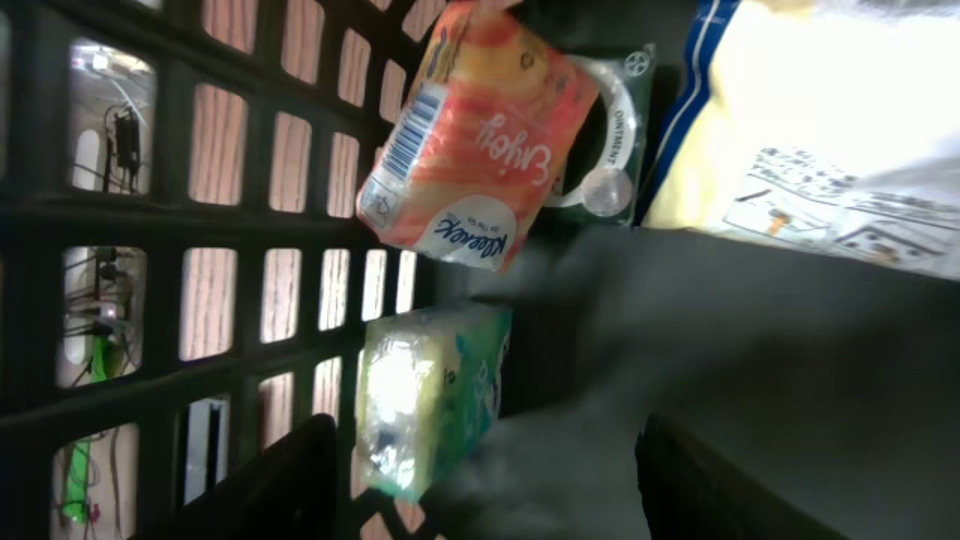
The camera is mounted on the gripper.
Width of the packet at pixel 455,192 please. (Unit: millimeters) ~53 millimeters
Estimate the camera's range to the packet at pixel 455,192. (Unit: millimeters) ~147 millimeters
